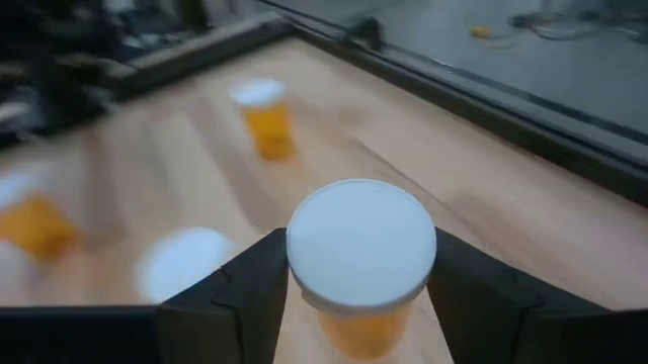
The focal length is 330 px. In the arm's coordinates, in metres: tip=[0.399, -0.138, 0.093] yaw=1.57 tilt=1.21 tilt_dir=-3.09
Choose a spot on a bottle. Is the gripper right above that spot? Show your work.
Bottle: at (360, 257)
Going straight down, the gripper lands at: (357, 241)
Error right in the picture ≈ 0.000 m
Error up in the picture ≈ -0.016 m
Picture right, in the arm's axes = (cos(yaw), sin(yaw)) = (cos(1.57), sin(1.57)) = (0.001, 1.000)
Picture up, in the arm's axes = (-sin(yaw), cos(yaw)) = (-1.000, 0.001)
Move = error right × picture right + error up × picture up = 0.000 × (0.001, 1.000) + (-0.016) × (-1.000, 0.001) = (0.016, 0.000) m
New position = tip + move = (0.399, -0.138) + (0.016, 0.000) = (0.415, -0.138) m
Distance to move = √(0.016² + 0.000²) = 0.016 m
Lined up (within 0.02 m)? 0.016 < 0.02, so yes
